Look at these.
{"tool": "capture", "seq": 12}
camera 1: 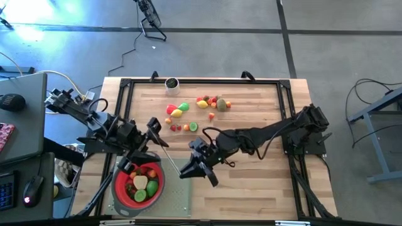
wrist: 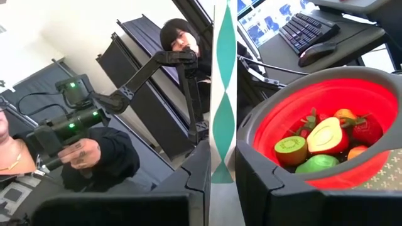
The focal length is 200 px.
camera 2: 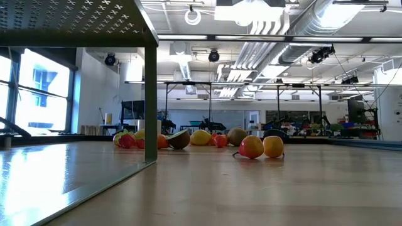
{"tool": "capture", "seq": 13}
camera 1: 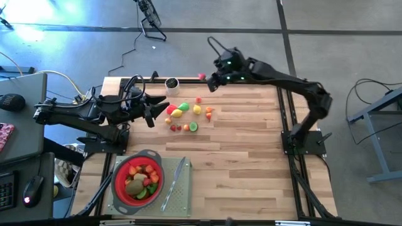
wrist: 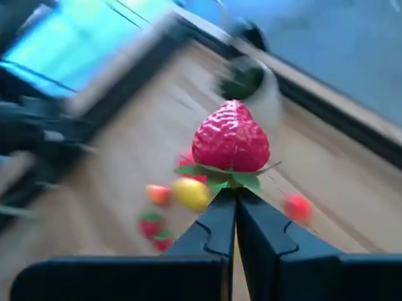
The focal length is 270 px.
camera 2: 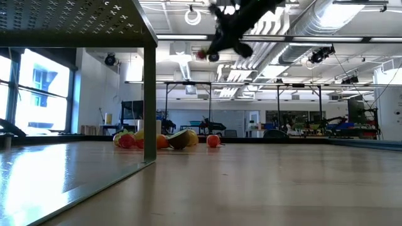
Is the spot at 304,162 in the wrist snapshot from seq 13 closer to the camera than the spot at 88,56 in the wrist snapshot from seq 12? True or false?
true

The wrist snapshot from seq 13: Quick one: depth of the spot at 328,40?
1.43 metres

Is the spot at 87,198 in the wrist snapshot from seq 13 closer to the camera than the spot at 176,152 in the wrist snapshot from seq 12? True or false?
true

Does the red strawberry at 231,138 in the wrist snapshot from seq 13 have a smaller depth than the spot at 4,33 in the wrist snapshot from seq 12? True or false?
true

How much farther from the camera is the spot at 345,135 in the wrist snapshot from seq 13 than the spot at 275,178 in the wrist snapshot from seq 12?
0.28 metres

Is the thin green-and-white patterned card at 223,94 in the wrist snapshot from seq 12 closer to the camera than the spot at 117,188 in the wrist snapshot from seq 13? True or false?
true

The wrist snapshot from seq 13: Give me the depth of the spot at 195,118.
0.47 metres

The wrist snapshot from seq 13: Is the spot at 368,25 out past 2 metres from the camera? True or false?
false

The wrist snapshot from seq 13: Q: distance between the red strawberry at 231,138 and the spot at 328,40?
1.61 metres

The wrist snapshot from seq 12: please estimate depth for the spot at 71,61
2.93 metres

